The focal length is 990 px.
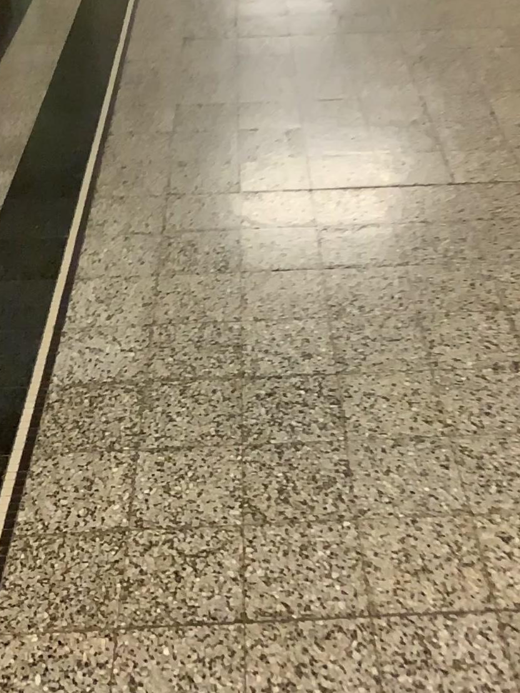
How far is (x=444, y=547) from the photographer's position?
169 centimetres

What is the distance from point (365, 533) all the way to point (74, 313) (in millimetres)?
889

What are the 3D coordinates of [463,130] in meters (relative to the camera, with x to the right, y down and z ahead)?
(0.61, -0.65, 2.93)

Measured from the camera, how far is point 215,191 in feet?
8.76

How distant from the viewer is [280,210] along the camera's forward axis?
2586mm

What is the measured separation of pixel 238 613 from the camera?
160 cm

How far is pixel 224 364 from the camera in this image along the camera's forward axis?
209 cm

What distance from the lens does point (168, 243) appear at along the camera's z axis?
2.47m

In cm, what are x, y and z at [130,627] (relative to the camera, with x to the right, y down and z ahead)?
(-20, 44, 158)

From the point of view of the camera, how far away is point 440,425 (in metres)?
1.93

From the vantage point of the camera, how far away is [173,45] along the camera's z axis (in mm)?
3510

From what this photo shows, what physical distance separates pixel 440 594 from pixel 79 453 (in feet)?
2.35

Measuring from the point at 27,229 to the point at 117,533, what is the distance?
3.48 ft

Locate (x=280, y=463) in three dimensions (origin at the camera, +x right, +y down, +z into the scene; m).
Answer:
(0.04, 0.22, 1.86)

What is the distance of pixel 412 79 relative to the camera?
324 centimetres

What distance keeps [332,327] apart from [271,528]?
1.93 feet
